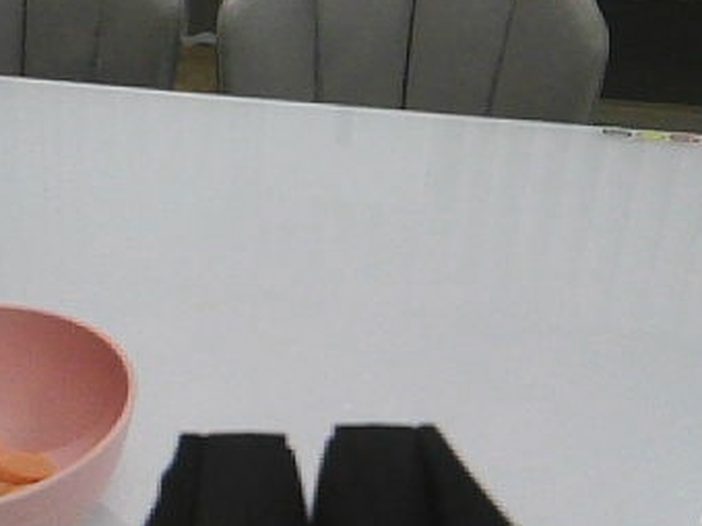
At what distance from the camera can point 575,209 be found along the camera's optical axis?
0.723 m

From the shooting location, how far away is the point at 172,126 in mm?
820

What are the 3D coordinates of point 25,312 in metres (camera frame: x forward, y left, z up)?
(0.415, 0.135, -0.021)

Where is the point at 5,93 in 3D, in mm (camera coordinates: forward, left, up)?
(867, 301, 148)

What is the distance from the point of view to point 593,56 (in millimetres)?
1202

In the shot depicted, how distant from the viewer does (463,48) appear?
1307 millimetres

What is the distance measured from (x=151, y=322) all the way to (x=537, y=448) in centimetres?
20.6

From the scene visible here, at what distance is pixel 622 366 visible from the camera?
0.533m

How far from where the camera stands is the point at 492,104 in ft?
4.276

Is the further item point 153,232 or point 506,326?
point 153,232

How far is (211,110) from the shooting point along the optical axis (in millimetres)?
867

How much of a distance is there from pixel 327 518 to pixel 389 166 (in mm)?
685

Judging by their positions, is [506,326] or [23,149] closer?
[506,326]

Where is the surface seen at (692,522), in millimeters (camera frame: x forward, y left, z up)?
(424, -136, -104)

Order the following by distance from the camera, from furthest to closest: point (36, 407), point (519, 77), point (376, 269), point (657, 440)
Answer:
point (519, 77), point (376, 269), point (657, 440), point (36, 407)

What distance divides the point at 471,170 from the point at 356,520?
2.283 ft

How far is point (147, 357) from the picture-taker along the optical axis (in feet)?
1.637

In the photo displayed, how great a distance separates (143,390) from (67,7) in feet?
3.320

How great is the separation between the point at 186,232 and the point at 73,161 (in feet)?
0.479

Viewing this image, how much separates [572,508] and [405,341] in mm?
140

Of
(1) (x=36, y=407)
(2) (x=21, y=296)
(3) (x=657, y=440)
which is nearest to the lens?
(1) (x=36, y=407)

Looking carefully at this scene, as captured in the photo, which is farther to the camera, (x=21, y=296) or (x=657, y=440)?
(x=21, y=296)

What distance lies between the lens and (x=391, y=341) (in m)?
0.534
